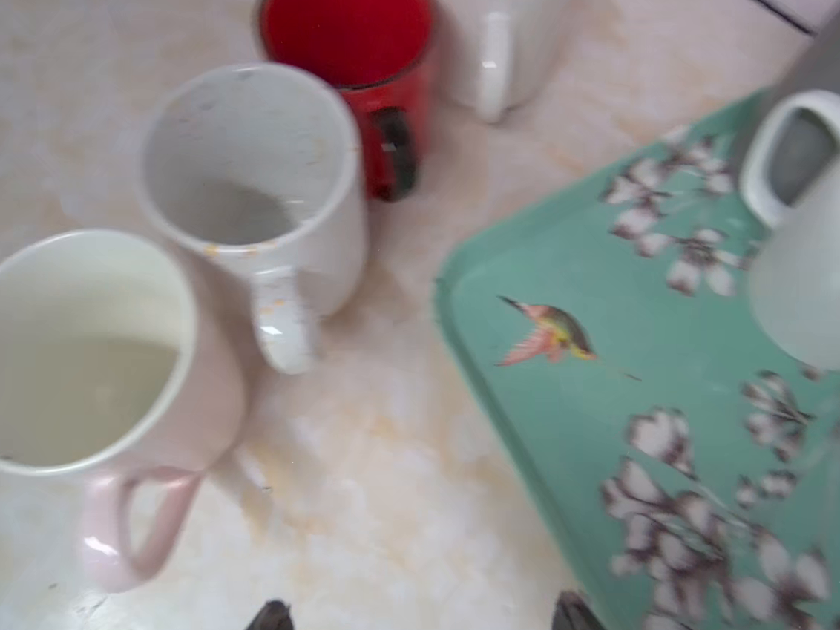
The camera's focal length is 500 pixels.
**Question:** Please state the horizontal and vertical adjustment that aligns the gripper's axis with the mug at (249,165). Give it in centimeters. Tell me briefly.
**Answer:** That's 9.2 centimetres to the left and 5.0 centimetres up.

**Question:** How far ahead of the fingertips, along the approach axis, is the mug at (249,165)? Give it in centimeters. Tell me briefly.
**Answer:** Approx. 20.8 centimetres.

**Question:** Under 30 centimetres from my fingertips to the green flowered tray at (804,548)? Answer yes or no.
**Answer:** Yes.

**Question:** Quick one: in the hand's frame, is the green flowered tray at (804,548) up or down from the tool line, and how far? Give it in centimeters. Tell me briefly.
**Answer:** The gripper should go 10.6 centimetres down.

